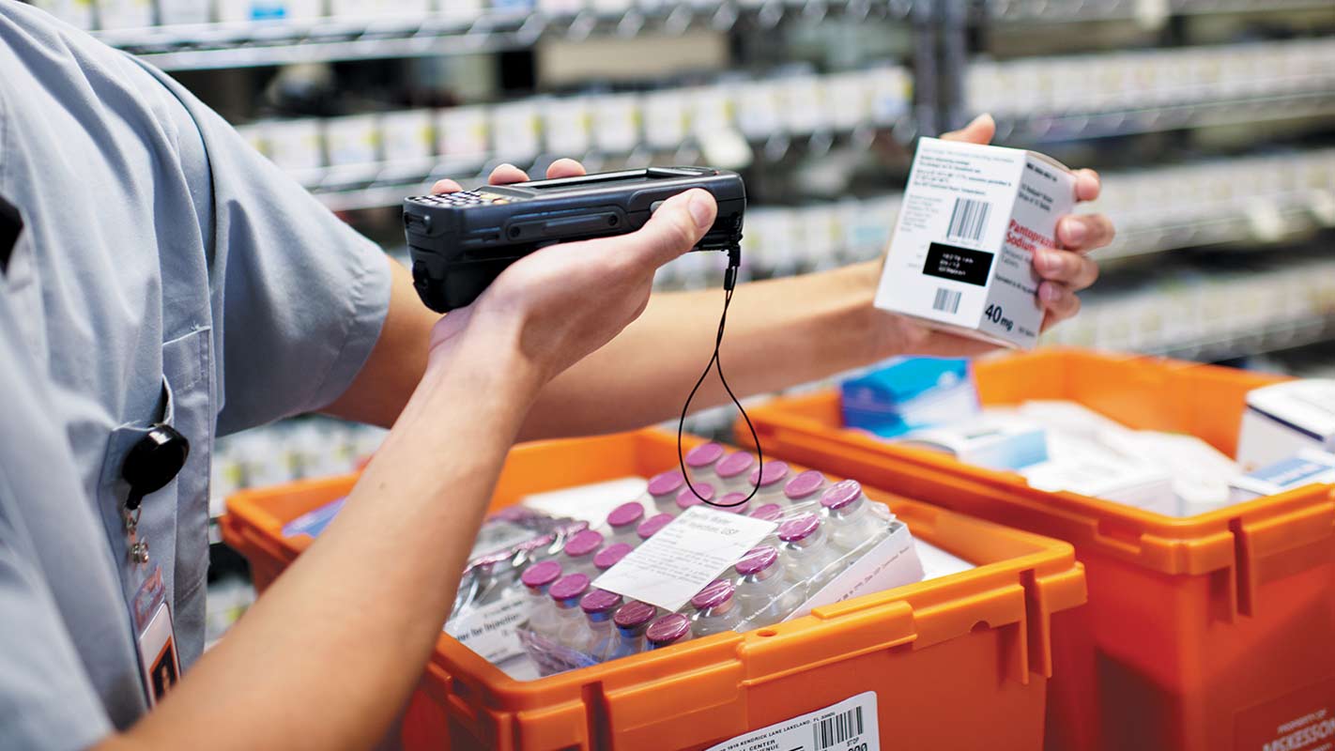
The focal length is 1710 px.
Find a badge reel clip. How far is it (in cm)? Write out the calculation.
Position in the image: (149, 476)
Edge pixels: (130, 559), (167, 424)
Span in pixels = √((167 − 130)² + (559 − 424)²) = 140 px
Physical span ≈ 7.1 cm
Depth = focal length × physical span / span in pixels = 1710 × 7.1 / 140 = 86.7 cm
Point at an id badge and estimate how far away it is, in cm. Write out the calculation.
Position in the image: (155, 637)
Edge pixels: (152, 567), (157, 704)
Span in pixels = √((157 − 152)² + (704 − 567)²) = 137 px
Physical span ≈ 7.1 cm
Depth = focal length × physical span / span in pixels = 1710 × 7.1 / 137 = 88.6 cm
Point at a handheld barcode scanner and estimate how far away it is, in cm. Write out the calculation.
Position in the image: (563, 218)
Edge pixels: (404, 223), (740, 252)
Span in pixels = √((740 − 404)² + (252 − 223)²) = 337 px
Physical span ≈ 17.6 cm
Depth = focal length × physical span / span in pixels = 1710 × 17.6 / 337 = 89.3 cm
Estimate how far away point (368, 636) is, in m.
0.76
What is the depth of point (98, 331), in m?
0.84
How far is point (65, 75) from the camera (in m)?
0.93
